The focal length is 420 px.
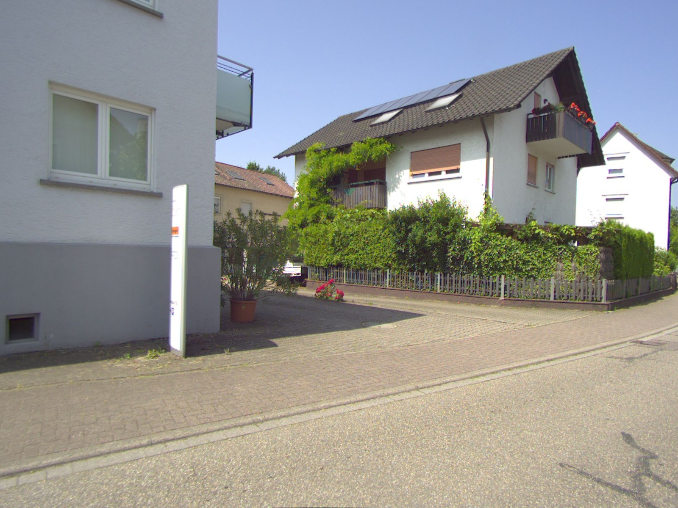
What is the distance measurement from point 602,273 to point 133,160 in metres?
13.8

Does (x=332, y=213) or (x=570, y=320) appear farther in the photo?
(x=332, y=213)

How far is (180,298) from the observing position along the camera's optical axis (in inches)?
222

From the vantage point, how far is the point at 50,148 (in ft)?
19.4

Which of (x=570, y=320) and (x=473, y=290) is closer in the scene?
(x=570, y=320)

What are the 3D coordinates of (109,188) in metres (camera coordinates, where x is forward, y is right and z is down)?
(6.10, -3.43, -0.95)

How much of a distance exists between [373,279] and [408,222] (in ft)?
9.18

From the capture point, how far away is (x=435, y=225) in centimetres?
1450

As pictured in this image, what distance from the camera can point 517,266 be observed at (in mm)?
13770

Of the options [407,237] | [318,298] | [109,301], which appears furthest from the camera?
[407,237]

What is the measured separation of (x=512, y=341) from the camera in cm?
752

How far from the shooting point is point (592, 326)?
376 inches

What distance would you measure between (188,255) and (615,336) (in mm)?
8370

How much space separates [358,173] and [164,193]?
17500 millimetres

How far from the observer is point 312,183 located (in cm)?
2143

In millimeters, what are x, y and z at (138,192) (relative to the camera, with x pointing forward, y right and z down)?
(6428, -3153, -930)

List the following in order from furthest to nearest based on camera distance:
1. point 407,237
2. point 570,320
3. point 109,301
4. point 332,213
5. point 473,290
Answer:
1. point 332,213
2. point 407,237
3. point 473,290
4. point 570,320
5. point 109,301

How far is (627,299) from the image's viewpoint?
15068mm

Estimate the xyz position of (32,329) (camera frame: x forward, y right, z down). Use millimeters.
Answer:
(5437, -4124, 970)

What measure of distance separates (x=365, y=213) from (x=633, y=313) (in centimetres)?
1034

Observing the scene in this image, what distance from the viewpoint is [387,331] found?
26.4 feet

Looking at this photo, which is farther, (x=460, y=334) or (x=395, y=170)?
(x=395, y=170)

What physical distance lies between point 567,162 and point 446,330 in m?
19.0
